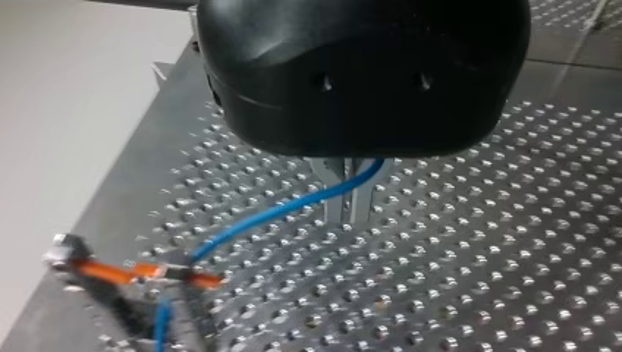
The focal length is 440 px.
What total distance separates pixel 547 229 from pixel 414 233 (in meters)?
0.10

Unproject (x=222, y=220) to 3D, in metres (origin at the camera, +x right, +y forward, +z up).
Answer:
(-0.066, 0.312, -0.022)

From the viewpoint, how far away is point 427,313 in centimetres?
27.4

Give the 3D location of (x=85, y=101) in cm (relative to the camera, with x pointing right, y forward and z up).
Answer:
(-22.0, 42.9, 8.4)

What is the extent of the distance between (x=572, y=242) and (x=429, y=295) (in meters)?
0.11

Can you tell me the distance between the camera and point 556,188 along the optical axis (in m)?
0.34

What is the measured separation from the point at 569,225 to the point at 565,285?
5.0 centimetres

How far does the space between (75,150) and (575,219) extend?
0.40m

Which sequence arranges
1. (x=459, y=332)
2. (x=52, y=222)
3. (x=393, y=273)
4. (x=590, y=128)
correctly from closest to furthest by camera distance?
(x=459, y=332) → (x=393, y=273) → (x=52, y=222) → (x=590, y=128)

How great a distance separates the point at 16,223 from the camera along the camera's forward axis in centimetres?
33.8

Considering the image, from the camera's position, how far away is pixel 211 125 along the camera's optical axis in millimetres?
370

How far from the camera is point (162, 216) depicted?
0.31 meters

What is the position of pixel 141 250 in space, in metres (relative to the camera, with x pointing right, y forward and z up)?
(-0.116, 0.298, -0.040)

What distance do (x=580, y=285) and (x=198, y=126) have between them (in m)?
0.30

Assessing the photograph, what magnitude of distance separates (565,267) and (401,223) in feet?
0.36

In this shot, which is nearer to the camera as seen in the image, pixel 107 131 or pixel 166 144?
pixel 166 144

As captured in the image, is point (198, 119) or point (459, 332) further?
point (198, 119)

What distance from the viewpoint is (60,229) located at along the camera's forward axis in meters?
0.33

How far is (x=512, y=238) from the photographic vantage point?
0.31 m

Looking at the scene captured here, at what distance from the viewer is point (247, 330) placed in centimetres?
26.5

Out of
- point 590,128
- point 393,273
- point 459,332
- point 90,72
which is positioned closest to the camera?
point 459,332

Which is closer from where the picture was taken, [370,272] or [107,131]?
[370,272]

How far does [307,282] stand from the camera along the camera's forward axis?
0.28 m
